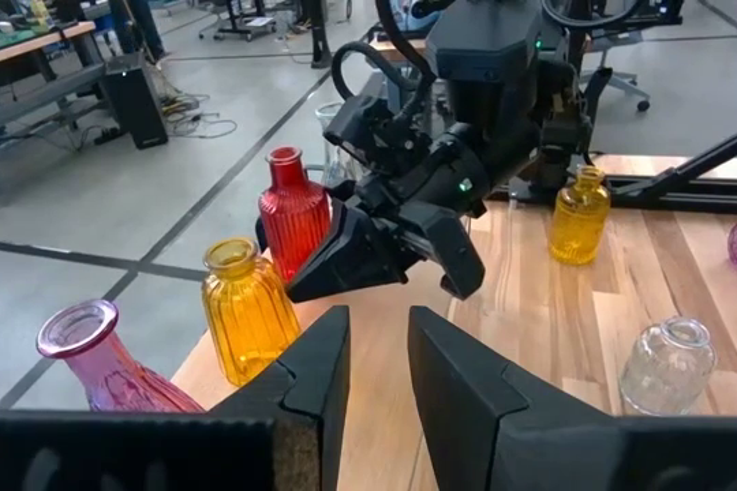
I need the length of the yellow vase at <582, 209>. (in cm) 13.3 cm
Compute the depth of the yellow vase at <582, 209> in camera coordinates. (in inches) 22.4 in
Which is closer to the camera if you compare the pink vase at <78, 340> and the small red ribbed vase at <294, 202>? the pink vase
